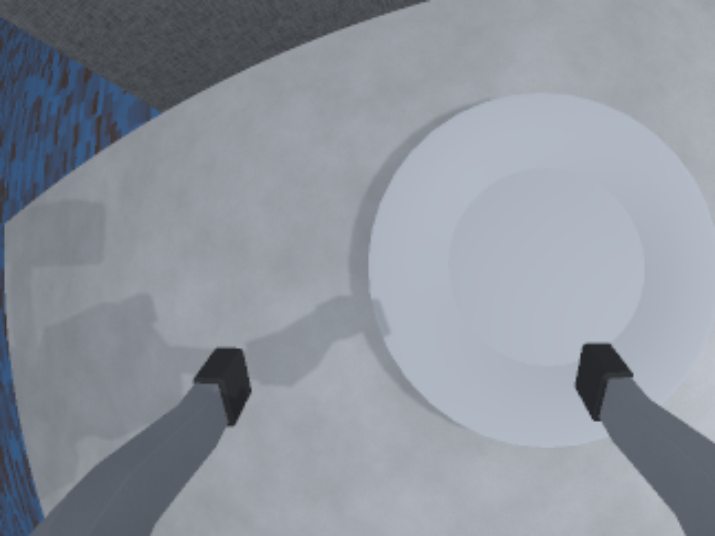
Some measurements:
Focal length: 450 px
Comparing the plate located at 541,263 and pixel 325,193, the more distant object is pixel 325,193.
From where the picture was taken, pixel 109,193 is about 35cm away.
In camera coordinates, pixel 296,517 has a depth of 26cm.
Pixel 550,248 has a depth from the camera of 23cm.
